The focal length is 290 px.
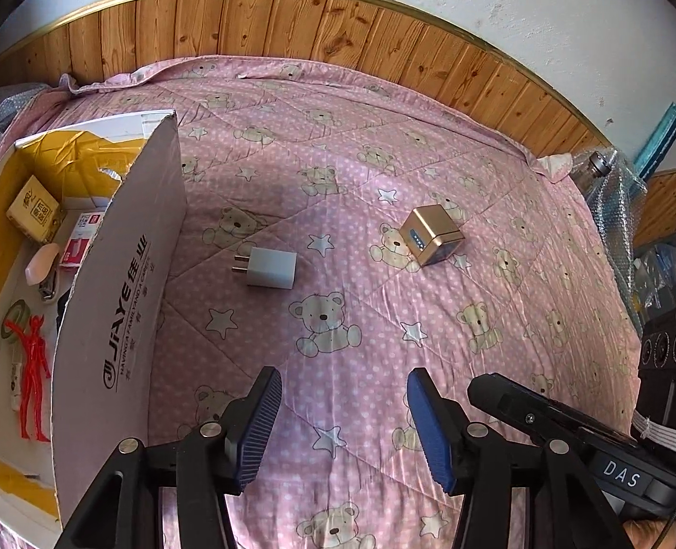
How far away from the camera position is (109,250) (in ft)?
0.416

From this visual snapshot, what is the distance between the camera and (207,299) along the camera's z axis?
23.9 centimetres

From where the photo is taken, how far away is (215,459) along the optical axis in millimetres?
65

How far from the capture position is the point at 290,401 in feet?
0.698

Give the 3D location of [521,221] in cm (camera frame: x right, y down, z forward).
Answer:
(32.8, -10.2, 44.6)

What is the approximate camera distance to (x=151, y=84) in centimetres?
38.9

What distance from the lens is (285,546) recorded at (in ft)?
0.475

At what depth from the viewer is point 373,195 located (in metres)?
0.366

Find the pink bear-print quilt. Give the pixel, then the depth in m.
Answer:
[463,279], 0.329 m

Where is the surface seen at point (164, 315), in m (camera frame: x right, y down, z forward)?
(-0.152, 0.033, 0.221)

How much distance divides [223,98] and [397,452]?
1.772 feet

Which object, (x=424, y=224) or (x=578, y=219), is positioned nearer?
(x=424, y=224)

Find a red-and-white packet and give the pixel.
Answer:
[77, 248]

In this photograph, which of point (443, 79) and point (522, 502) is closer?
point (522, 502)

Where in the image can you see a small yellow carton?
(32, 208)

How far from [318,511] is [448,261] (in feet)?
0.986

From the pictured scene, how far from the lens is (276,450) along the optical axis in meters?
0.189

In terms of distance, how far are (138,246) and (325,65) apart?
49.2 centimetres

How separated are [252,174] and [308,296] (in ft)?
0.562

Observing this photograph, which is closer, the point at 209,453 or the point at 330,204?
the point at 209,453
